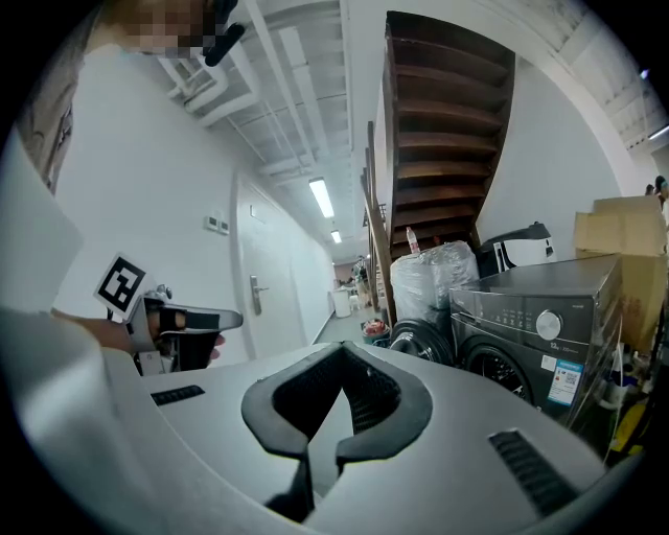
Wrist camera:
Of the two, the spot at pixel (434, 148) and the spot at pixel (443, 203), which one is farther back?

It's the spot at pixel (443, 203).

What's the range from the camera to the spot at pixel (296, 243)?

8.4 ft.

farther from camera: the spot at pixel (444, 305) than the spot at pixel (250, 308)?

No.

